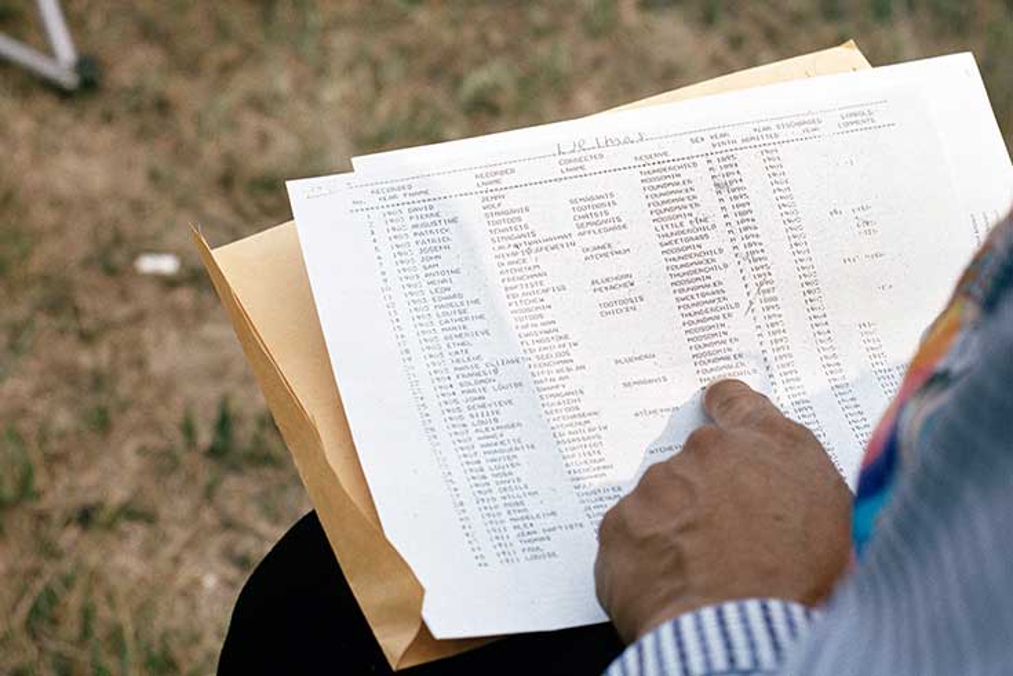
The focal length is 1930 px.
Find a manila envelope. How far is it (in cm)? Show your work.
Position in the image: (320, 411)
Edges: (303, 483), (849, 42)
Size in pixels = √((849 - 303)² + (483 - 42)²) = 702 px
Physical size ≈ 30.0 cm
Depth = focal length × physical size / size in pixels = 1930 × 30.0 / 702 = 82.5 cm
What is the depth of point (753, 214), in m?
0.87
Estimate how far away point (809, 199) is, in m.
0.87
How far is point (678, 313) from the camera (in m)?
0.85
